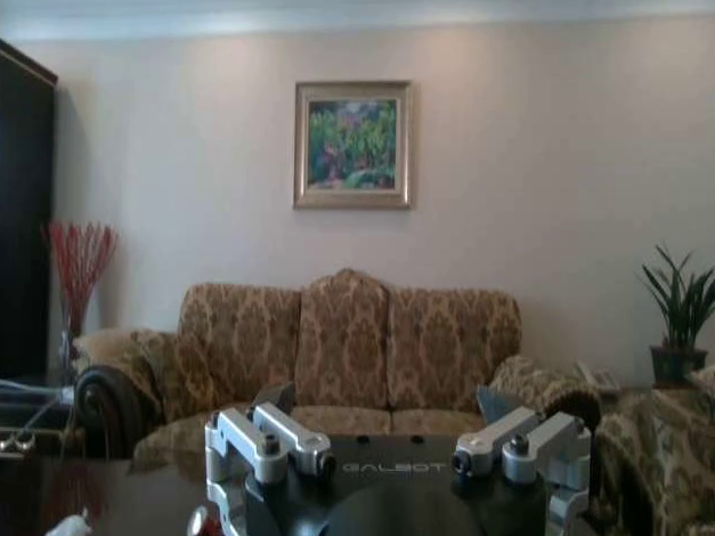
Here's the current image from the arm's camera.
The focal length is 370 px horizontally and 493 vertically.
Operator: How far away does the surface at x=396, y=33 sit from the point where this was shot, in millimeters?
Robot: The depth is 2522mm.
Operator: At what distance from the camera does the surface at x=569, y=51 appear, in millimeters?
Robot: Roughly 2402mm from the viewpoint.
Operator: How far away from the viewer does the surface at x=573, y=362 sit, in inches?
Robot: That's 90.6in.
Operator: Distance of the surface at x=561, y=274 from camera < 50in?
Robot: No
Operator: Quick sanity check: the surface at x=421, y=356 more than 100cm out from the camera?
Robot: Yes
